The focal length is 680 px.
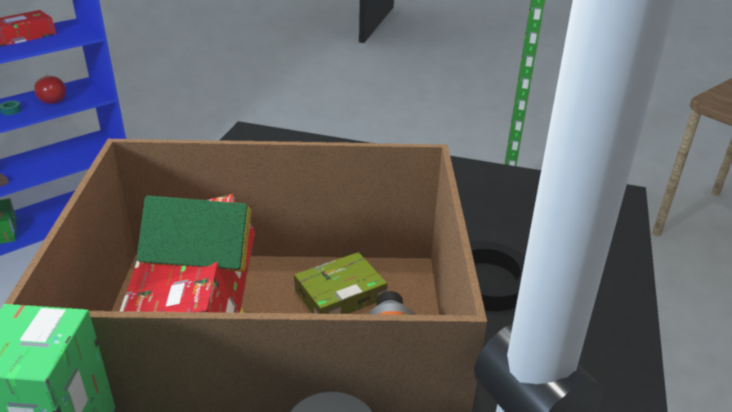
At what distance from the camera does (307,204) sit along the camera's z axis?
850mm

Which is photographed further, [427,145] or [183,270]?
[427,145]

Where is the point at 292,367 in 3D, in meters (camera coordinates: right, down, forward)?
(-0.063, 0.140, 0.592)

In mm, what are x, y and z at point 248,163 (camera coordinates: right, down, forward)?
(-140, -51, 815)

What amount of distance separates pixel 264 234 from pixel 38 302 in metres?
0.312

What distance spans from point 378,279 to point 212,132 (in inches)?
77.22

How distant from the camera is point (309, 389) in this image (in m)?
0.608

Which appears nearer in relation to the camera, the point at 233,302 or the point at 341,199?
the point at 233,302

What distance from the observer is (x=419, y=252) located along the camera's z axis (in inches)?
35.17

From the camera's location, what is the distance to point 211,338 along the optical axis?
0.572 metres

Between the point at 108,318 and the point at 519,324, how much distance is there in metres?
0.328

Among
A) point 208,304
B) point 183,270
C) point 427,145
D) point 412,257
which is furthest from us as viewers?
point 412,257

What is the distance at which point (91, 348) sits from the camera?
53.5cm

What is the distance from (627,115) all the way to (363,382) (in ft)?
1.098

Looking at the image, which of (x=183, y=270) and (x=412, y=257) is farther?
(x=412, y=257)

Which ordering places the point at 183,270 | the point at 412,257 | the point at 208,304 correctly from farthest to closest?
the point at 412,257, the point at 183,270, the point at 208,304

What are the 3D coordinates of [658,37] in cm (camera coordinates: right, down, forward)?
(15.6, -9.0, 36.4)

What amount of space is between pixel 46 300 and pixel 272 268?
0.984ft

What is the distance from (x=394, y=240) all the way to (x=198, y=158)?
266mm

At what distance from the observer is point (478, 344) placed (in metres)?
0.578

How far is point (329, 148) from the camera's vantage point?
805 mm

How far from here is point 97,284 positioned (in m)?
0.757

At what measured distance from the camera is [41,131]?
103.30 inches
